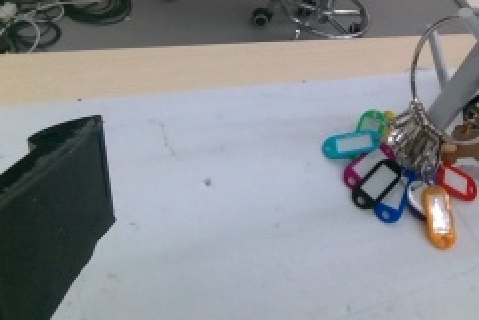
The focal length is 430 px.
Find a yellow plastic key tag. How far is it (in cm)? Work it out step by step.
Position in the image: (434, 195)
Opposite edges: (434, 185), (445, 250)
Size in the image = √((445 - 434)² + (250 - 185)²) = 66 px
Real size ≈ 4.8 cm
Depth = focal length · real size / size in the image = 430 · 4.8 / 66 = 31.3 cm
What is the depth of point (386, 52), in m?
0.513
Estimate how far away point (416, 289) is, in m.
0.295
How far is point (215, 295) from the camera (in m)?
0.263
